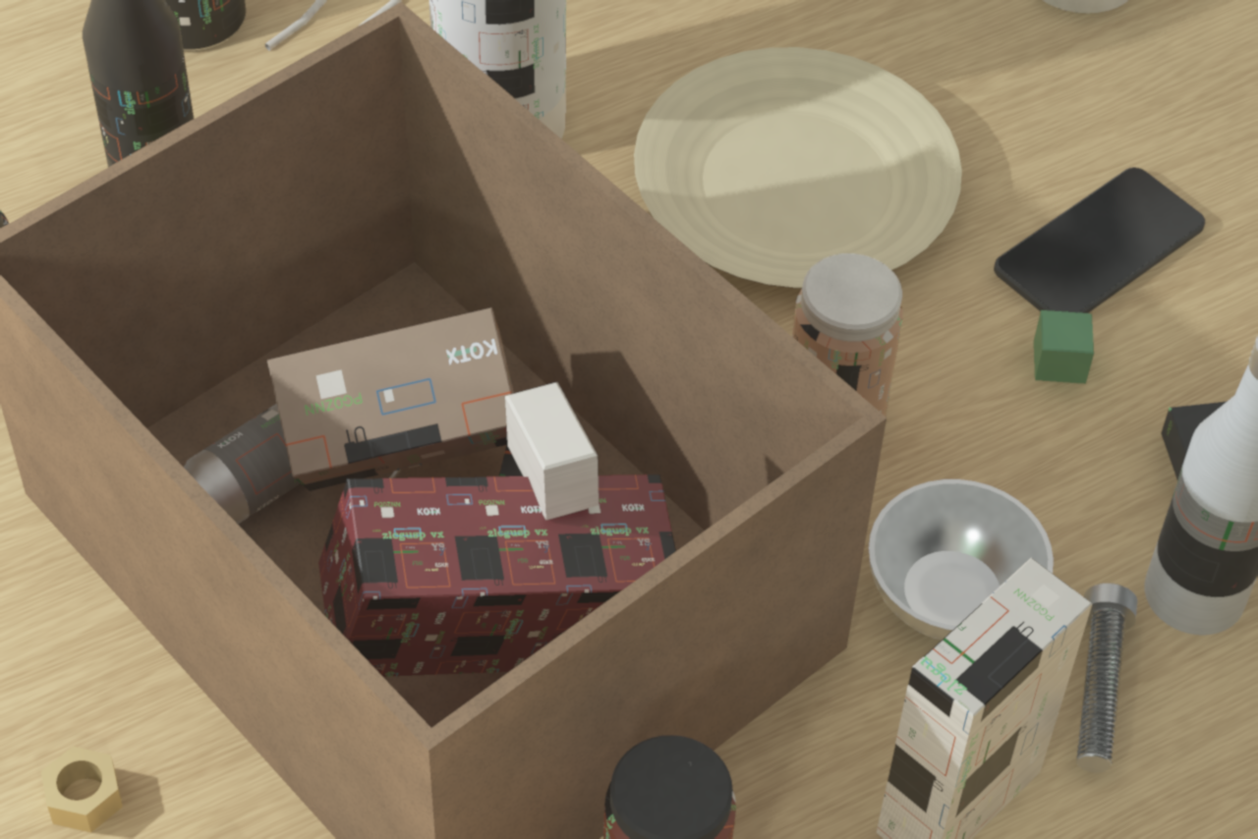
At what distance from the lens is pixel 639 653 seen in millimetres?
1276

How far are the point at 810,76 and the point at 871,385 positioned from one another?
0.316m

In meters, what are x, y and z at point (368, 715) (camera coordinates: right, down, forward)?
(-0.125, 0.143, 1.224)

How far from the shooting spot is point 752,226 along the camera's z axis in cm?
167.1

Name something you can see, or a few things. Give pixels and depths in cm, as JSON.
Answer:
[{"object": "block", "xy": [552, 450], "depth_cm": 131.4}]

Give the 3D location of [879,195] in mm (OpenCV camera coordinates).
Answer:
(166, -148, 1690)

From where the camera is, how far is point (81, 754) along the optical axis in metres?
1.400

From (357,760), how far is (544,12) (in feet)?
1.782

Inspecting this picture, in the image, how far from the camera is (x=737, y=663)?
1.376 metres

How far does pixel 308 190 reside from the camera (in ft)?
4.983

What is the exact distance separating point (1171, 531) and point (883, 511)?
0.540ft

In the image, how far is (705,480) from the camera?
4.877 feet

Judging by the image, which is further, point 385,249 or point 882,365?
point 385,249

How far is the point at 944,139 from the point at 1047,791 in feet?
1.580

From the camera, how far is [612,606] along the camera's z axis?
1230 millimetres

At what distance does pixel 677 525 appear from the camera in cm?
152.5

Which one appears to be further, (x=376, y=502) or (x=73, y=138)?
(x=73, y=138)

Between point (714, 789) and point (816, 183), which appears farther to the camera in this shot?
point (816, 183)
